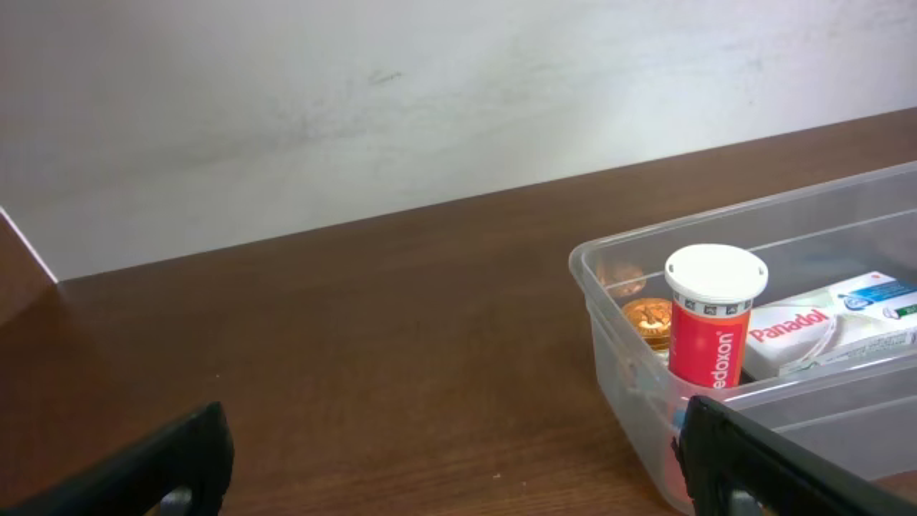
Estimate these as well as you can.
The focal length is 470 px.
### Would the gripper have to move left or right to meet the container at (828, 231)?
From the hand's current position, the container at (828, 231) is to the right.

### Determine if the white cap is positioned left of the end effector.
No

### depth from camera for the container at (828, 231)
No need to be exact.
The camera is separated from the container at (828, 231) by 30 centimeters.

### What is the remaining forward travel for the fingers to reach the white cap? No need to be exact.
Looking down the gripper's axis, the fingertips are behind the white cap by 8 centimeters.

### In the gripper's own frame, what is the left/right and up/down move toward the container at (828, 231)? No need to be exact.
To center the container at (828, 231) on the tool axis, the gripper moves 24 centimeters to the right and 4 centimeters down.

